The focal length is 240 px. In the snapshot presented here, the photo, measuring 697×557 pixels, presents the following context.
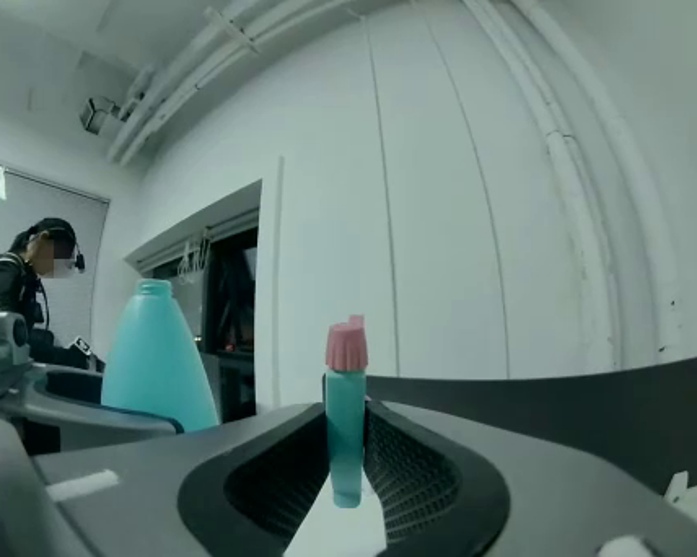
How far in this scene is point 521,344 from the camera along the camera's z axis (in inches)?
21.22

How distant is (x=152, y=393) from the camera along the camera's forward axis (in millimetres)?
119

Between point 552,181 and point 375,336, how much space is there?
26.94 inches

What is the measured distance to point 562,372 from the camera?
0.478 metres

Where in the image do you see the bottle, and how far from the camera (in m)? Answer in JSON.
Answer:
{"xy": [157, 355], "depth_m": 0.126}

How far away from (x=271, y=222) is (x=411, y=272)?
23.65 inches

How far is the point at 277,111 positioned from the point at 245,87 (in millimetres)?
636

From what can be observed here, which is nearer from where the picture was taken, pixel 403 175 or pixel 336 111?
pixel 403 175

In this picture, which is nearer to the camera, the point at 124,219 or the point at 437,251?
the point at 437,251

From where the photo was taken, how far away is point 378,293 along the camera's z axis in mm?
737

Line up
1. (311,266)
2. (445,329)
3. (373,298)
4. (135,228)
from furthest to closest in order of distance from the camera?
(135,228) > (311,266) > (373,298) > (445,329)

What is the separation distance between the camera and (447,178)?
688mm

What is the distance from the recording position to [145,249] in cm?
183.1

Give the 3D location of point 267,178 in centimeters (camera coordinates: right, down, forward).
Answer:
(-36.1, -44.9, 102.5)

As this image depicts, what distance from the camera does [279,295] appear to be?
0.915 m

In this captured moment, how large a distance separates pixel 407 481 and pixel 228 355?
5.274 feet

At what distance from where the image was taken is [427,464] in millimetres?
64

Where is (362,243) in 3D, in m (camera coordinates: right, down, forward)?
(0.045, -0.113, 0.787)
